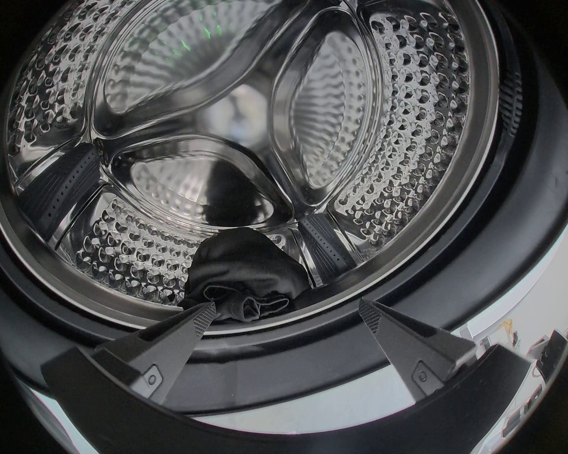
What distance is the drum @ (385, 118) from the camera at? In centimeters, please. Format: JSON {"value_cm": 21.4}
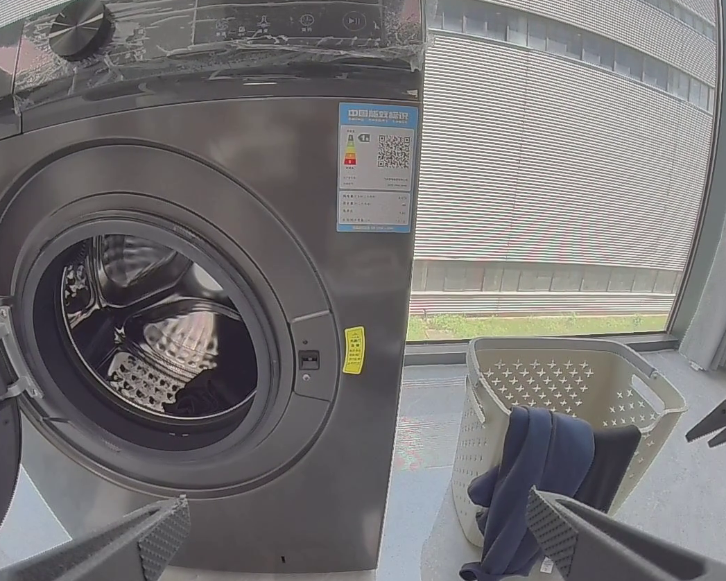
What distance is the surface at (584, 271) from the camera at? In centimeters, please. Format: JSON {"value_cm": 129.6}
